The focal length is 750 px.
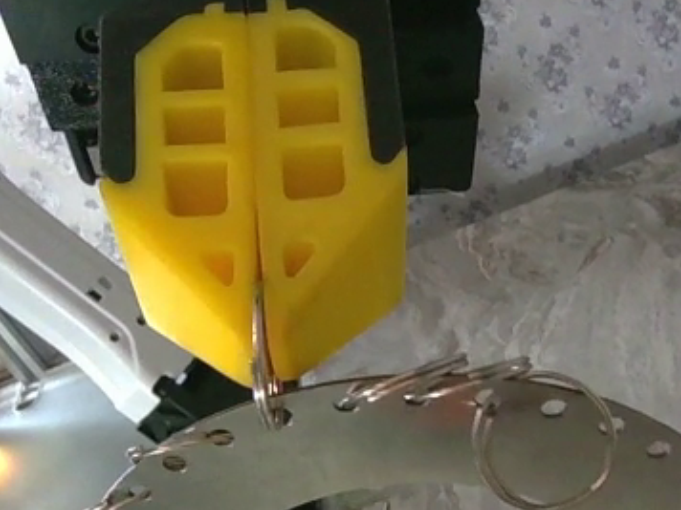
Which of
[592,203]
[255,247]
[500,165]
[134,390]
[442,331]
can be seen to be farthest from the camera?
[500,165]

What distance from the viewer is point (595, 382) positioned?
0.516m

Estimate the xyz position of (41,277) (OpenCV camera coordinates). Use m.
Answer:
(-0.167, 0.013, 0.426)

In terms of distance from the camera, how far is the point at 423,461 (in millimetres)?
122

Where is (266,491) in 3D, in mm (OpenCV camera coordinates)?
(-12, 40, 125)

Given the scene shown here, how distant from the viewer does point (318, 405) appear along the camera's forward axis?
0.385 ft

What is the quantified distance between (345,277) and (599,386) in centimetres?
44.1

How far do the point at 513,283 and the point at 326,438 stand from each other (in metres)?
0.539

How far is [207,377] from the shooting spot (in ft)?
1.452

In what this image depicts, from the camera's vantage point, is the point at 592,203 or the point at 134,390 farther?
the point at 592,203

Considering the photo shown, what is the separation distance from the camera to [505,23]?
706 mm

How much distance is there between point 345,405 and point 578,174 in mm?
729

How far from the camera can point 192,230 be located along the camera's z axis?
118mm

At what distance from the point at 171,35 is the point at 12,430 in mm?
692

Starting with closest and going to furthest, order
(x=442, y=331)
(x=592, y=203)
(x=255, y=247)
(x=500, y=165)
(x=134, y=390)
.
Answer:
1. (x=255, y=247)
2. (x=134, y=390)
3. (x=442, y=331)
4. (x=592, y=203)
5. (x=500, y=165)

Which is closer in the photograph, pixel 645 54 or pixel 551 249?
pixel 551 249

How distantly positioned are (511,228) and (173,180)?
24.02 inches

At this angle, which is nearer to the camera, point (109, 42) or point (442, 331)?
point (109, 42)

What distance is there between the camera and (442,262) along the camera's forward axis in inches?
27.48

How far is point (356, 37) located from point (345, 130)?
0.021 metres

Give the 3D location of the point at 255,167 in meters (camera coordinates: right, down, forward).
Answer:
(-0.014, -0.014, 0.123)

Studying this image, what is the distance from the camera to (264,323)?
11.0 cm

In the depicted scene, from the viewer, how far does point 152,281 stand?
12.4 cm
